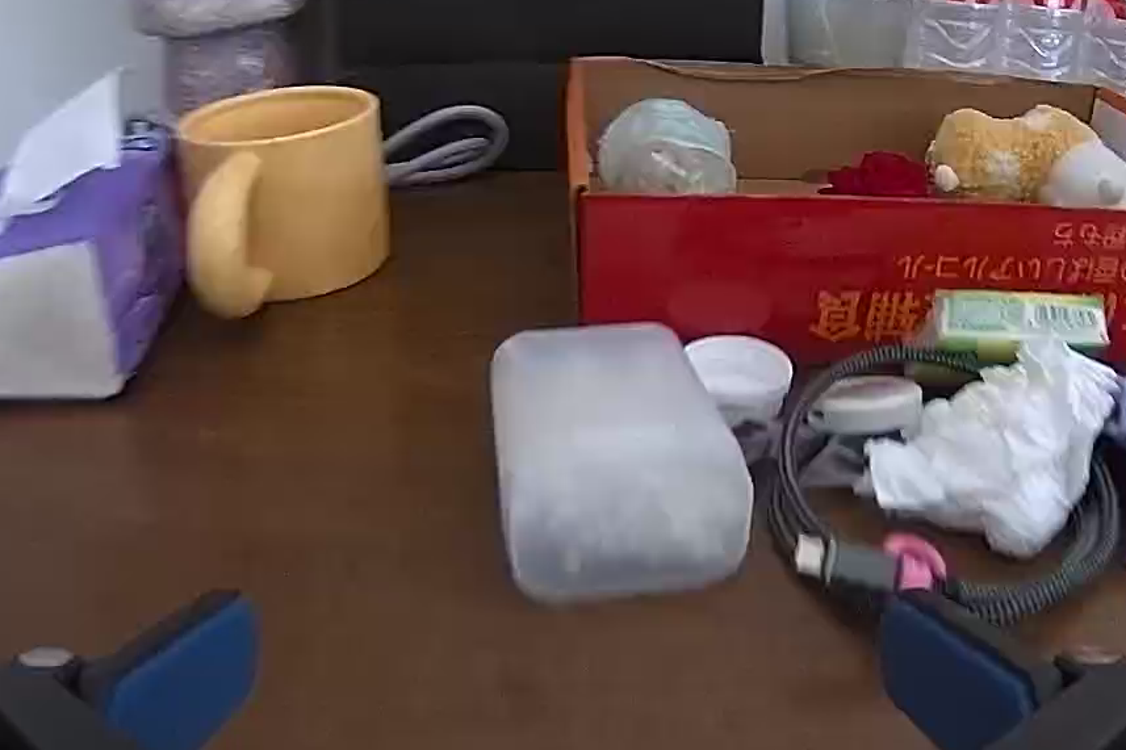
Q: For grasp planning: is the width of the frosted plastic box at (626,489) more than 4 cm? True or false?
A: True.
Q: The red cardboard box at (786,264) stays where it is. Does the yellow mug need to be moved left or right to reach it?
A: right
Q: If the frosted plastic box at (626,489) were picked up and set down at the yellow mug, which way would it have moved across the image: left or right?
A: left
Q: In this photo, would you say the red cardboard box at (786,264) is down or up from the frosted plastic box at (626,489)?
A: up
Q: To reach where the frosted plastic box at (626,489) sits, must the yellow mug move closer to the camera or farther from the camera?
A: closer
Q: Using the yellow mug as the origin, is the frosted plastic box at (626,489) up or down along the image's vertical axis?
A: down
